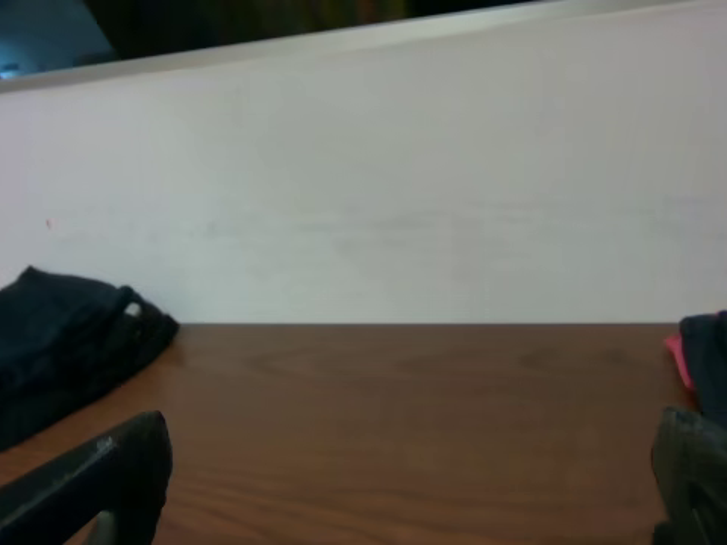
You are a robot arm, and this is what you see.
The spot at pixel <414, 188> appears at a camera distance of 60 cm.
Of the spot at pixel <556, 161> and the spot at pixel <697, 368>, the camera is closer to the spot at pixel <697, 368>.
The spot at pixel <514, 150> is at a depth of 55 cm.
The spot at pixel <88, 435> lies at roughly 53 cm from the camera.
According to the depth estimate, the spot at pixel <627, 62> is 49 cm from the camera.
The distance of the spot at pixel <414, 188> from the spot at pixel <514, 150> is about 13 cm.
